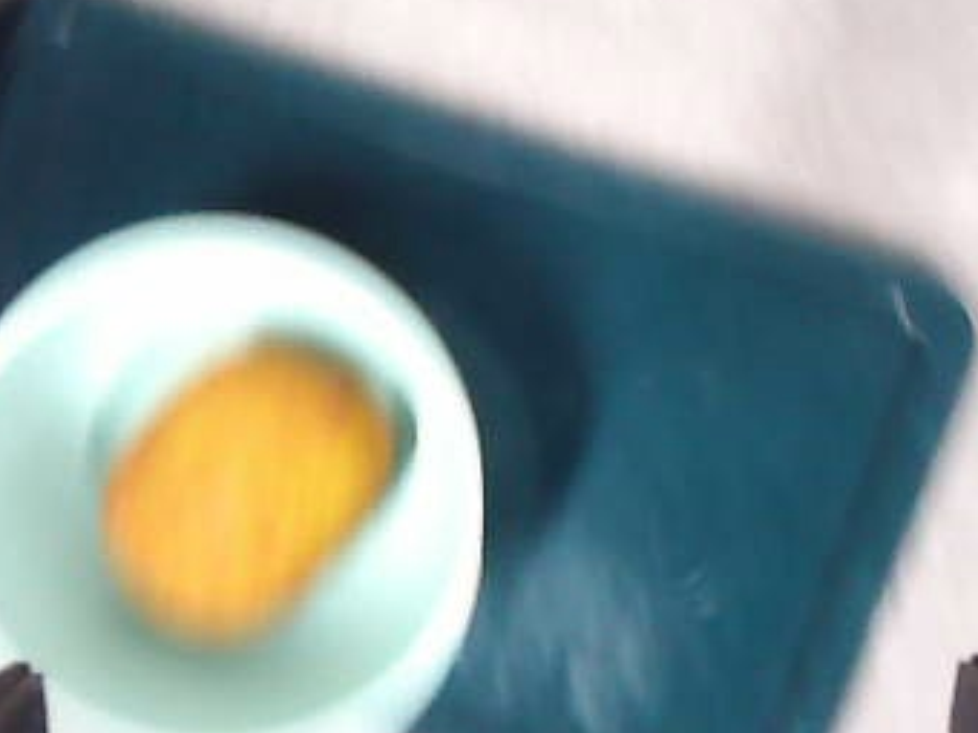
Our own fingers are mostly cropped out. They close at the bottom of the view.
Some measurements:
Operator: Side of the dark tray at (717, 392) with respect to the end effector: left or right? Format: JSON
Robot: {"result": "right"}
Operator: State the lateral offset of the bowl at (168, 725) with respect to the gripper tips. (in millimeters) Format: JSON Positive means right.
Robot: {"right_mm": -74}
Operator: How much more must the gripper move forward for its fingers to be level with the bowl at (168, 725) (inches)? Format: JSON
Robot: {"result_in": 5.4}
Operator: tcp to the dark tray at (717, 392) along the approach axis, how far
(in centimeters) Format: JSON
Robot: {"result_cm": 19.3}
